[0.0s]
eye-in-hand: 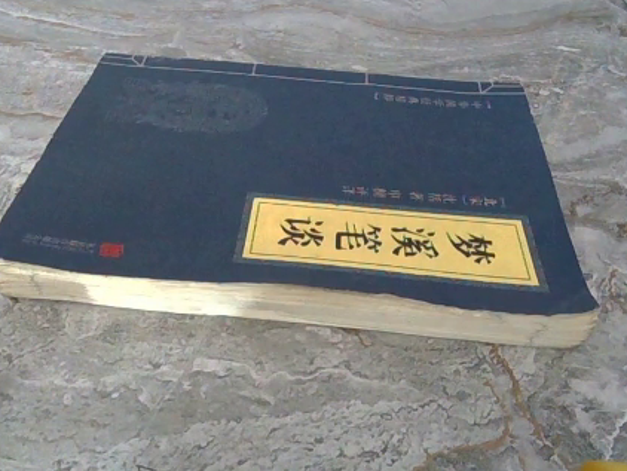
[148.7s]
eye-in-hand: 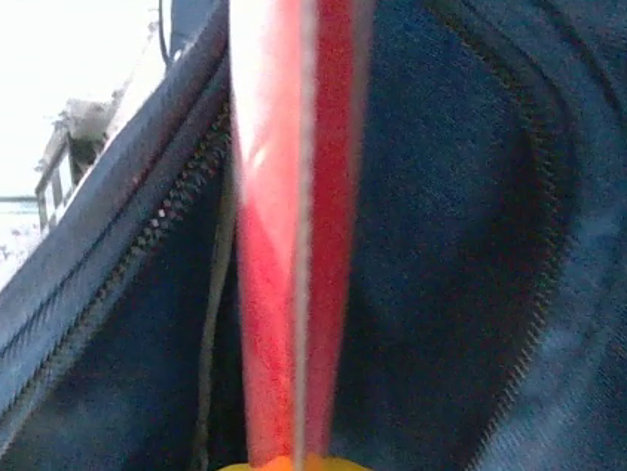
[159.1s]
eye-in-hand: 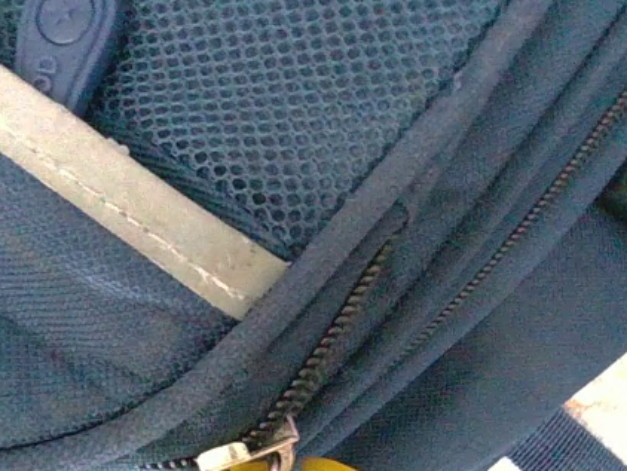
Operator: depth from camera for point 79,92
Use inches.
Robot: about 3 inches
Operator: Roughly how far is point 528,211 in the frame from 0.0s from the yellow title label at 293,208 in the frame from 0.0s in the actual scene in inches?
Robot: about 3 inches
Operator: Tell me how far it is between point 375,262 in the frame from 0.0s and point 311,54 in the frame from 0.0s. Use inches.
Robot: about 6 inches
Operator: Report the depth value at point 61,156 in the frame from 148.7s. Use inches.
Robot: about 26 inches
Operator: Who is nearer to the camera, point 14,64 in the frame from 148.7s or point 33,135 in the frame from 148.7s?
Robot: point 14,64 in the frame from 148.7s
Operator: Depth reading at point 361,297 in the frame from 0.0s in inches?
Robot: about 7 inches
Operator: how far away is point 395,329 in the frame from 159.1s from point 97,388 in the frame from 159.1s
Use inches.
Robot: about 2 inches
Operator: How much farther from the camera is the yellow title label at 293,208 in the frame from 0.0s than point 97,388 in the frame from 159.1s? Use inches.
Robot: 5 inches
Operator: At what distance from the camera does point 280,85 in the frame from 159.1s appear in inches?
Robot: about 3 inches
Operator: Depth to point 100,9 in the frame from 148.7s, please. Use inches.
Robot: about 21 inches
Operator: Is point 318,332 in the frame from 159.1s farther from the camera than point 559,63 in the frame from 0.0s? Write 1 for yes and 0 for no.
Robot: 0
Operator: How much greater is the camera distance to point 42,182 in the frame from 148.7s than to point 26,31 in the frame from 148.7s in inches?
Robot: about 8 inches
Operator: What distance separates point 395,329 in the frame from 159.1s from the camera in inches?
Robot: about 4 inches
